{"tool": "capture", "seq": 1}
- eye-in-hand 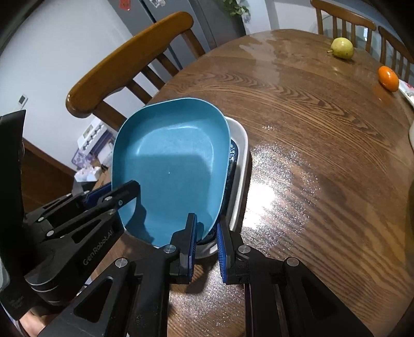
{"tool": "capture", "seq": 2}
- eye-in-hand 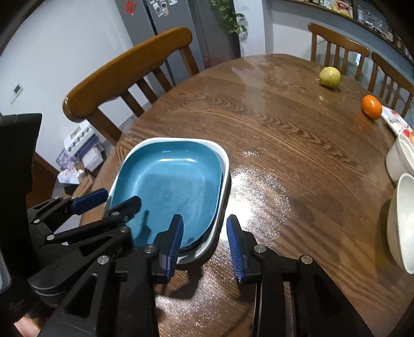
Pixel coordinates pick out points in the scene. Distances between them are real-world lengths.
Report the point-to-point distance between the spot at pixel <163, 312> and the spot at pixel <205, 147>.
About 20.2 centimeters
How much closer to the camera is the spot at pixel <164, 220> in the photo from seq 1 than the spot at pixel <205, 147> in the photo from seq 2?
3.8 centimeters
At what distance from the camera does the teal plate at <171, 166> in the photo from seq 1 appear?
About 15.8 centimeters
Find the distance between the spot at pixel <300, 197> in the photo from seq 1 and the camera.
About 13.4 centimeters
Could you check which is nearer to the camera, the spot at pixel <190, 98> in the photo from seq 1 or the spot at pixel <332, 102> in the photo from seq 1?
The spot at pixel <190, 98> in the photo from seq 1
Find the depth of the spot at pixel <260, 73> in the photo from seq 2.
About 32.5 centimeters
